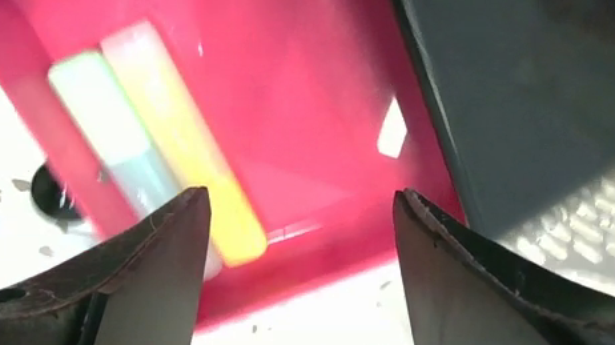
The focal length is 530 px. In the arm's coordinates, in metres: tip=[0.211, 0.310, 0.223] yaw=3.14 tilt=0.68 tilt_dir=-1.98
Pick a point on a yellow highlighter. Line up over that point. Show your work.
Yellow highlighter: pixel (181, 141)
Going straight down, the gripper lands at: (238, 126)
Offset right in the picture ≈ -0.026 m
Offset up in the picture ≈ -0.004 m
Picture right, in the arm's axes = (cos(yaw), sin(yaw)) = (cos(3.14), sin(3.14)) = (-1.000, 0.002)
Picture up, in the arm's axes = (-sin(yaw), cos(yaw)) = (-0.002, -1.000)
Move = offset right * picture right + offset up * picture up = -0.026 * (-1.000, 0.002) + (-0.004) * (-0.002, -1.000) = (0.026, 0.004) m
Target = tip + move = (0.211, 0.310) + (0.026, 0.004) = (0.237, 0.314) m
Length of the move = sqrt(0.026^2 + 0.004^2) = 0.026 m
Lined up before moving (within 0.02 m)? 0.026 >= 0.02, so no
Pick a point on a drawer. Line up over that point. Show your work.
Drawer: pixel (294, 35)
Going straight down, the gripper lands at: (238, 126)
Offset right in the picture ≈ 0.022 m
Offset up in the picture ≈ 0.040 m
Picture right, in the arm's axes = (cos(yaw), sin(yaw)) = (cos(3.14), sin(3.14)) = (-1.000, 0.002)
Picture up, in the arm's axes = (-sin(yaw), cos(yaw)) = (-0.002, -1.000)
Move = offset right * picture right + offset up * picture up = 0.022 * (-1.000, 0.002) + 0.040 * (-0.002, -1.000) = (-0.022, -0.040) m
Target = tip + move = (0.211, 0.310) + (-0.022, -0.040) = (0.189, 0.270) m
Length of the move = sqrt((-0.022)^2 + (-0.040)^2) = 0.046 m
Lined up before moving (within 0.02 m)? 0.046 >= 0.02, so no
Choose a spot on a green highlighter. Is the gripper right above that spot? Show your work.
Green highlighter: pixel (115, 135)
Going straight down, the gripper lands at: (238, 126)
Offset right in the picture ≈ -0.052 m
Offset up in the picture ≈ 0.001 m
Picture right, in the arm's axes = (cos(yaw), sin(yaw)) = (cos(3.14), sin(3.14)) = (-1.000, 0.002)
Picture up, in the arm's axes = (-sin(yaw), cos(yaw)) = (-0.002, -1.000)
Move = offset right * picture right + offset up * picture up = -0.052 * (-1.000, 0.002) + 0.001 * (-0.002, -1.000) = (0.052, -0.001) m
Target = tip + move = (0.211, 0.310) + (0.052, -0.001) = (0.263, 0.309) m
Length of the move = sqrt(0.052^2 + (-0.001)^2) = 0.052 m
Lined up (within 0.02 m)? 0.052 >= 0.02, so no
